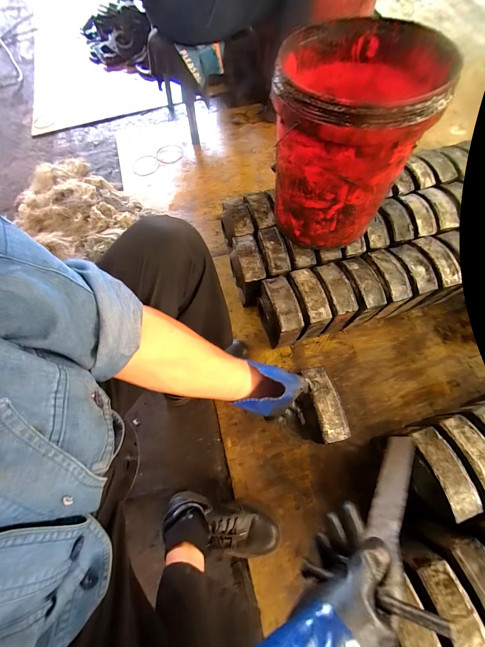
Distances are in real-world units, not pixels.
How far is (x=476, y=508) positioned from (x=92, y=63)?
9.247 ft

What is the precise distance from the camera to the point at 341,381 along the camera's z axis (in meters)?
0.747

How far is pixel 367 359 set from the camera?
0.773 m

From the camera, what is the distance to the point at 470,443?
508 mm

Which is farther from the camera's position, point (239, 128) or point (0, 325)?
point (239, 128)

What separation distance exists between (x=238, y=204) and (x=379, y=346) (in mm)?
627

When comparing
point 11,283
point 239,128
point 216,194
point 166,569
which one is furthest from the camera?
point 239,128

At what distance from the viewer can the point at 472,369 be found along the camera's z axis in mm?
754

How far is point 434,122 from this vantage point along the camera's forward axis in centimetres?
41.7

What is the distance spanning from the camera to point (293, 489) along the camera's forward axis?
2.128 feet

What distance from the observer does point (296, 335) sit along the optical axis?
0.691 metres

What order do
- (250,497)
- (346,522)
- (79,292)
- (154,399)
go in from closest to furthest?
(79,292) → (346,522) → (250,497) → (154,399)

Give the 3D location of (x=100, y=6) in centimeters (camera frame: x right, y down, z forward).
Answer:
(-85.6, -190.8, 151.9)

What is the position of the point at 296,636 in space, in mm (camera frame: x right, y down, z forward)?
(48, 281, 226)

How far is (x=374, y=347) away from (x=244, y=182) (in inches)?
32.79

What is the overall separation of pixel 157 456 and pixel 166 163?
1207mm

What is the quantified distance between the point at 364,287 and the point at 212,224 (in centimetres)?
64.5

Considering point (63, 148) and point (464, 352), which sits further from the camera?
point (63, 148)

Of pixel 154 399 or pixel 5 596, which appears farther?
pixel 154 399

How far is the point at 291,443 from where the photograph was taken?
688mm

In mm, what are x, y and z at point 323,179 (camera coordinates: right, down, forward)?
(163, -289, 507)

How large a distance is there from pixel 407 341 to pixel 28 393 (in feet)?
2.986

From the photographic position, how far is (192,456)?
68.3cm
